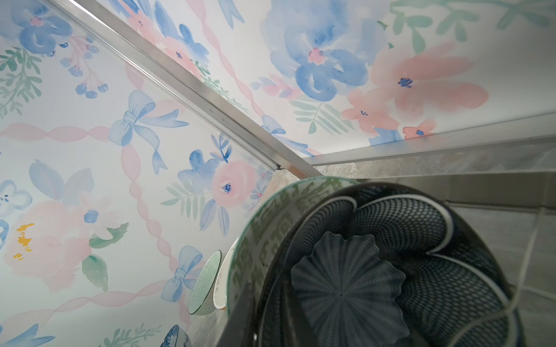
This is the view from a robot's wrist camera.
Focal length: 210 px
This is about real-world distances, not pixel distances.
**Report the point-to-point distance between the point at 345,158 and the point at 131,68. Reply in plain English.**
approx 56.9 cm

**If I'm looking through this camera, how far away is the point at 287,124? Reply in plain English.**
That's 42.7 cm.

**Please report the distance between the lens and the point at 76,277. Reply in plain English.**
The camera is 45.2 cm from the point at 76,277.

